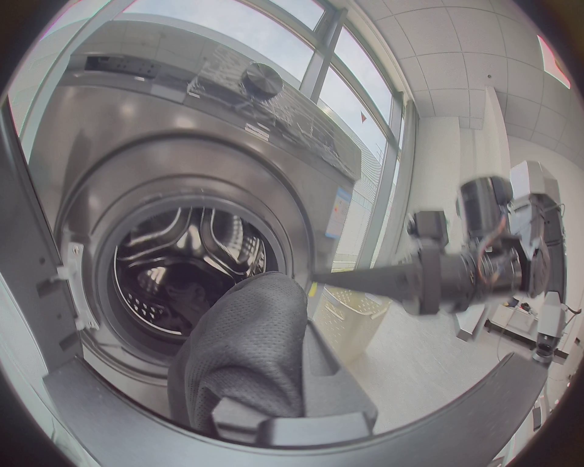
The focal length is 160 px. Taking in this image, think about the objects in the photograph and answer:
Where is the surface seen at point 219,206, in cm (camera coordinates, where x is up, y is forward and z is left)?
(3.5, 20.3, 9.8)

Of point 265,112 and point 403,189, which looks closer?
point 265,112

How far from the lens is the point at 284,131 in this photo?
0.223m

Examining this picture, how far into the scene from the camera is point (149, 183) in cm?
14.4

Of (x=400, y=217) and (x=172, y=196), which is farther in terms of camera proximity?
(x=400, y=217)

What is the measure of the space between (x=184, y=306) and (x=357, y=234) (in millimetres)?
1765

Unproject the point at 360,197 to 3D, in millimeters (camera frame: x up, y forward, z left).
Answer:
(370, 1581, -736)

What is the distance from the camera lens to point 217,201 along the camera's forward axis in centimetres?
20.1

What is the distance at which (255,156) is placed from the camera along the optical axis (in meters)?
0.214

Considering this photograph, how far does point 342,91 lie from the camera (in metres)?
1.008

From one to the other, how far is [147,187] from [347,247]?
5.758ft

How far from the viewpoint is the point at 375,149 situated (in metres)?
1.540

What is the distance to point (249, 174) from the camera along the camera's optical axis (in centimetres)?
21.9

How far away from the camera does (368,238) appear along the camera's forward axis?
1822mm

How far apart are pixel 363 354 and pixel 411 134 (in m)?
2.595

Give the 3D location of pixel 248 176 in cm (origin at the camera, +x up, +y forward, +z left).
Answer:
(8.1, 21.9, 6.3)

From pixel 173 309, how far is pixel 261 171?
34.5cm

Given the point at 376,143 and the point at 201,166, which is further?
the point at 376,143

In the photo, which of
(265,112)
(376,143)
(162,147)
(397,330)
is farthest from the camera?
(376,143)

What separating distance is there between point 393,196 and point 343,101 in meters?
1.281

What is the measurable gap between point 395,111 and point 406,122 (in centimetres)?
23.2

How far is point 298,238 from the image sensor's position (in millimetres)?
310

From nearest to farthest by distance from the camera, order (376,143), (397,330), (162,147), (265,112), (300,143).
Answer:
(162,147), (265,112), (300,143), (397,330), (376,143)
